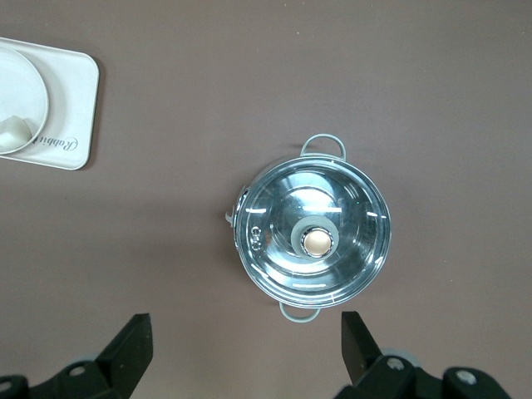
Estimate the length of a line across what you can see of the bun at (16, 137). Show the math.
Actual size ~ 6.8 cm
Edge pixels: (16, 115), (16, 150)
Apparent size = 150 - 115 = 35 px
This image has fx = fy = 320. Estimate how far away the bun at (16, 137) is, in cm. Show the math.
Distance = focal length * actual size / apparent size = 320 * 6.8 / 35 = 62.2 cm
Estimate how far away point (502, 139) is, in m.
0.610
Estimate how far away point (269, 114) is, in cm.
61.0
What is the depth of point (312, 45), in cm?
59.5
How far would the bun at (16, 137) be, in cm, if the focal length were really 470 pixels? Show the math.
Distance = focal length * actual size / apparent size = 470 * 6.8 / 35 = 91.3 cm
